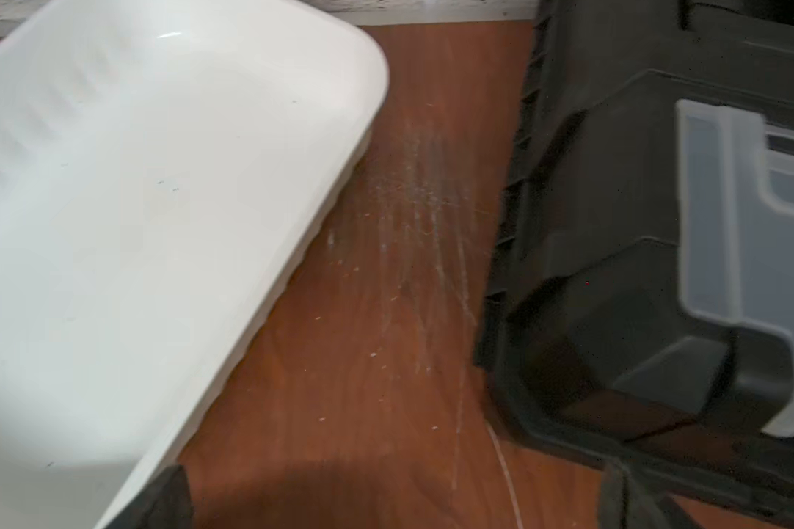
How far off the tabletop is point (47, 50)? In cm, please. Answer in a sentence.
Its height is 3.0 cm.
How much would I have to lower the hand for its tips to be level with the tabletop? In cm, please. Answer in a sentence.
I'd estimate 20.4 cm.
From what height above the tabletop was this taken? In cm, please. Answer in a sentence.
The camera is at 31.2 cm.
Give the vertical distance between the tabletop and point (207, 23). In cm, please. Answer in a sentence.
It's 1.6 cm up.
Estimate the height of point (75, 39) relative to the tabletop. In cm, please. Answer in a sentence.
It's 2.2 cm up.
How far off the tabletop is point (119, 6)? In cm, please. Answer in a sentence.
It's 2.8 cm up.
